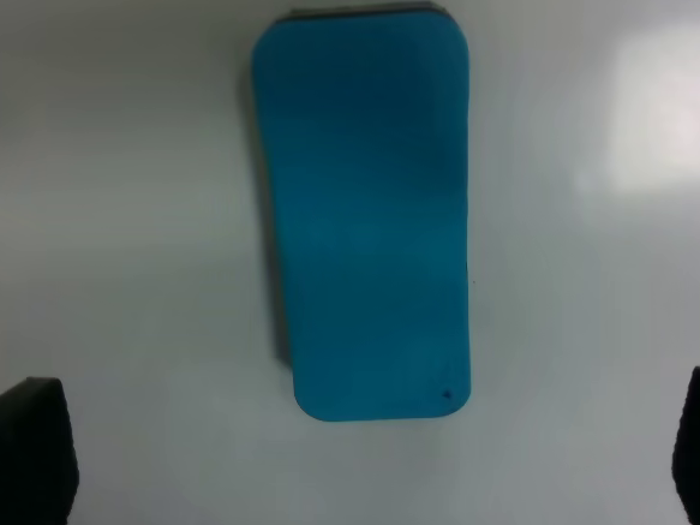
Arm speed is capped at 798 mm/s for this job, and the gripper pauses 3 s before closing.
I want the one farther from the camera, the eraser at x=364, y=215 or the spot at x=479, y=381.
spot at x=479, y=381

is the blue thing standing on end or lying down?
Lying down

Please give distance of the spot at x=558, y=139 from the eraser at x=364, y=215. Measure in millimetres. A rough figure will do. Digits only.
57

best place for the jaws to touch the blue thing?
Its two long sides

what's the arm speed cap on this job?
798 mm/s

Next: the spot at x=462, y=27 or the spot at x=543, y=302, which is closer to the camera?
spot at x=462, y=27

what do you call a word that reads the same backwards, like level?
It's called a palindrome.

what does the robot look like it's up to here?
It looks to be lining up to pick up the blue rounded block.

